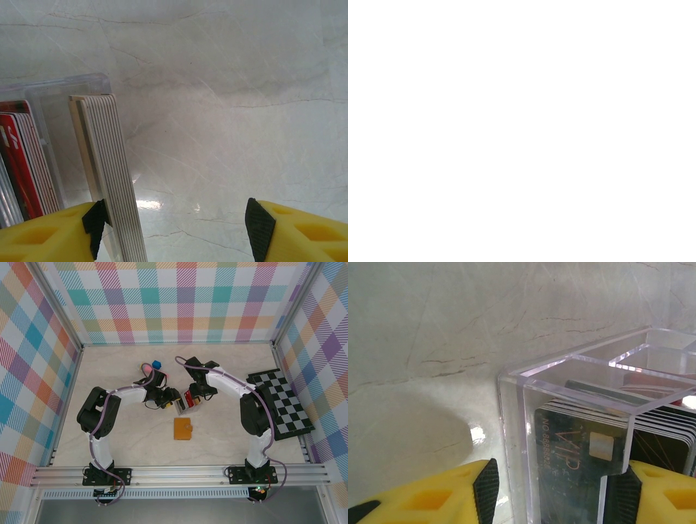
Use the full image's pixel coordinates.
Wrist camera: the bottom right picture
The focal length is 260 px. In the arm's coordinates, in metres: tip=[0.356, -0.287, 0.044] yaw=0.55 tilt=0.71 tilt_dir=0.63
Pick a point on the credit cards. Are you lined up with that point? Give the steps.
Credit cards: pixel (578, 447)
Spot straight below the gripper: (530, 452)
Offset right in the picture ≈ 0.007 m
Offset up in the picture ≈ 0.010 m
Picture right, in the arm's axes = (cos(yaw), sin(yaw)) = (cos(0.55), sin(0.55)) = (0.853, 0.523)
Picture up, in the arm's axes = (-sin(yaw), cos(yaw)) = (-0.523, 0.853)
Move = offset right * picture right + offset up * picture up = 0.007 * (0.853, 0.523) + 0.010 * (-0.523, 0.853) = (0.001, 0.012) m
Target = tip + move = (0.356, -0.287) + (0.001, 0.012) = (0.357, -0.275) m
Length of the move = sqrt(0.001^2 + 0.012^2) = 0.012 m
Lined up (within 0.02 m)? 0.012 < 0.02, so yes
